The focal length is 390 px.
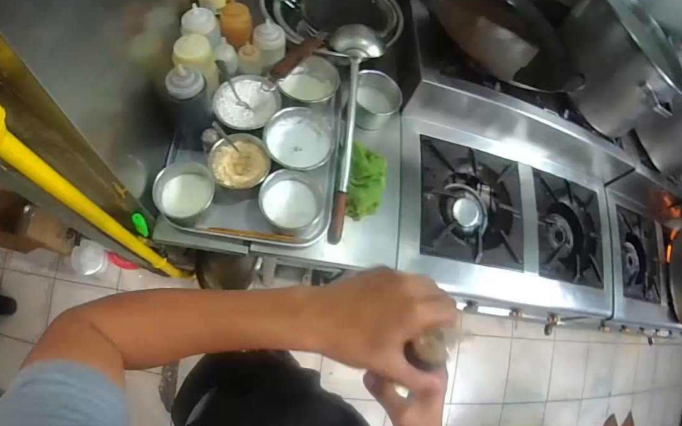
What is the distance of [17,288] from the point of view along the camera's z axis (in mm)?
1194

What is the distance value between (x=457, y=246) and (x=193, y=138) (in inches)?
24.58

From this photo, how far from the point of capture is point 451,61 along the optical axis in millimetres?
851

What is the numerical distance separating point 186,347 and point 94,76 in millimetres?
590

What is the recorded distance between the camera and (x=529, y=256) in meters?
0.902

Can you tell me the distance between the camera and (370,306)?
0.302 meters

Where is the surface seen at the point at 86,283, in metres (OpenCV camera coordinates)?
(-1.029, 0.275, 1.313)

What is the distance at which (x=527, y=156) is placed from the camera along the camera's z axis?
3.250ft

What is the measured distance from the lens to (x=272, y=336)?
30.2cm

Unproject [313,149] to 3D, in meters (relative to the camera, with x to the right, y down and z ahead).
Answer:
(-0.056, -0.137, 0.827)

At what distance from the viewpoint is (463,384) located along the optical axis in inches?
59.66

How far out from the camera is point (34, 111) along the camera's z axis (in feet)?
1.028

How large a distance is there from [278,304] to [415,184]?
0.633m

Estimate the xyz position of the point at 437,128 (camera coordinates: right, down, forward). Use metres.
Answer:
(0.248, -0.210, 0.934)

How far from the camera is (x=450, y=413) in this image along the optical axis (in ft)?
4.789
